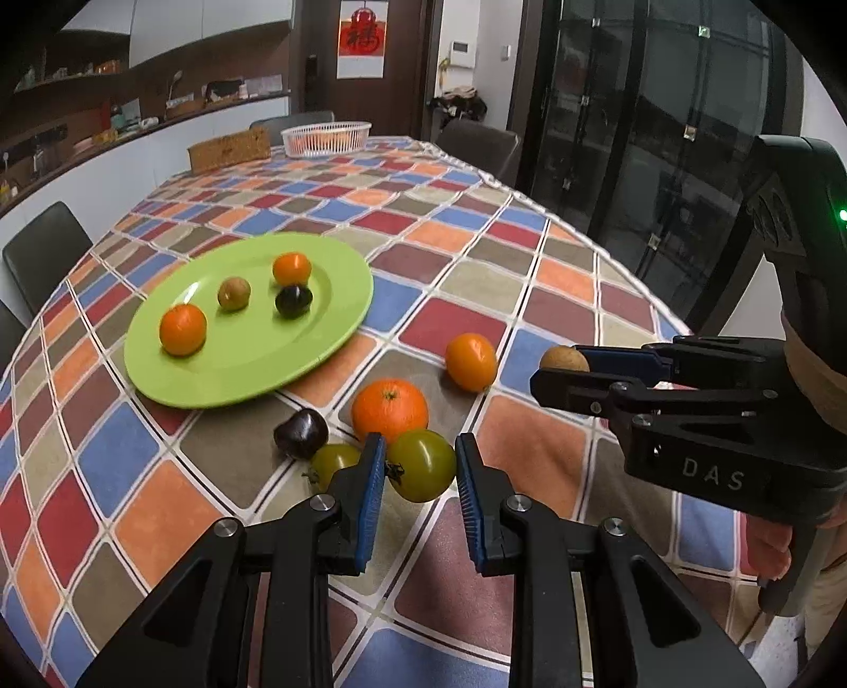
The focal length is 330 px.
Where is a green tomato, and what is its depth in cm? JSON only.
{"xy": [424, 464], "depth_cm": 10.9}
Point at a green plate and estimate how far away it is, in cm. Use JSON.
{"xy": [318, 350], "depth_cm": 19.5}
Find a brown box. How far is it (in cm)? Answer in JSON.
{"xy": [229, 150], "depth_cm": 68.1}
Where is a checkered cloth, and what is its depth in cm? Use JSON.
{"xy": [530, 275], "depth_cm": 31.8}
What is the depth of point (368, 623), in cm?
10.8
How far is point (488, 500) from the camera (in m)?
0.08
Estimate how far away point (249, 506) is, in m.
0.14
